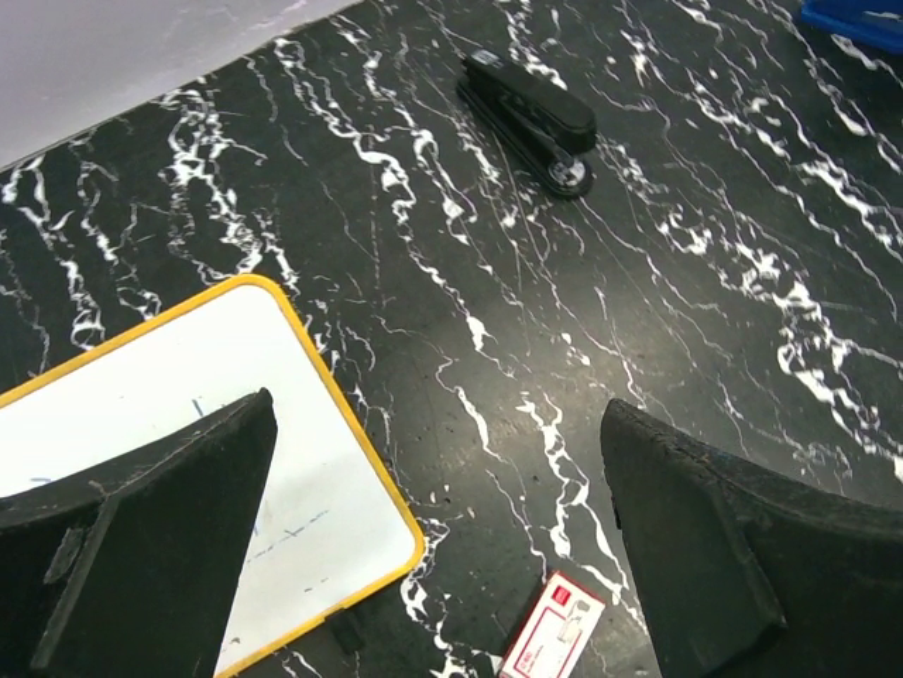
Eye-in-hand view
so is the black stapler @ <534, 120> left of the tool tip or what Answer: no
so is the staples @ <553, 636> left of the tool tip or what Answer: no
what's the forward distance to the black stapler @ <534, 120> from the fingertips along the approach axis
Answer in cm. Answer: That'd be 33.2cm.
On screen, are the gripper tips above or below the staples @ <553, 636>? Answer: In the shot, the gripper tips are above the staples @ <553, 636>.
